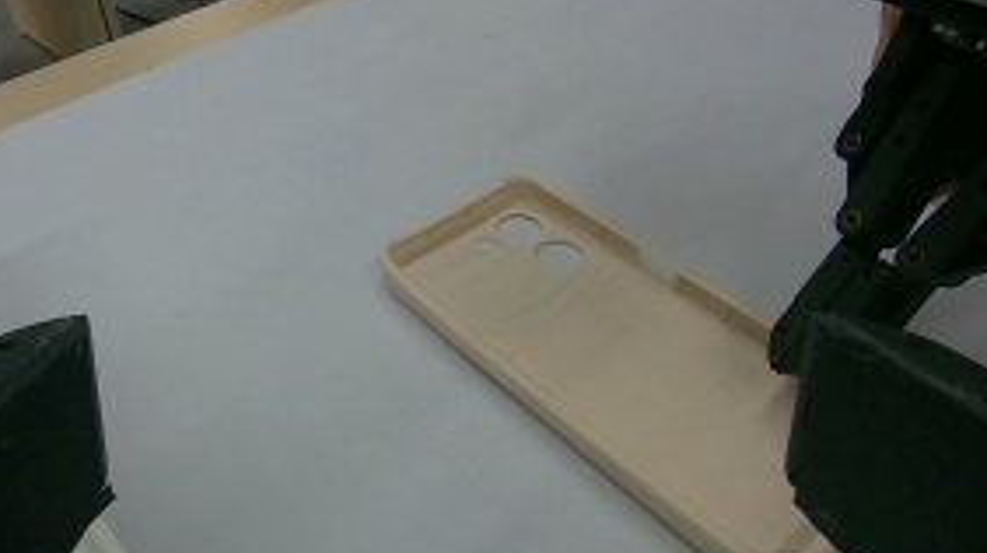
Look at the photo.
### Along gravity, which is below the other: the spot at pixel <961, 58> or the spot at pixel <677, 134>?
spot at pixel <677, 134>

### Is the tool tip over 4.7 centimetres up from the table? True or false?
true

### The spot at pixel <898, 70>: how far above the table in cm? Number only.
9.1

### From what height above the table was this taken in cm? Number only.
19.4

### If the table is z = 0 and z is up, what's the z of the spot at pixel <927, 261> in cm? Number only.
5.9

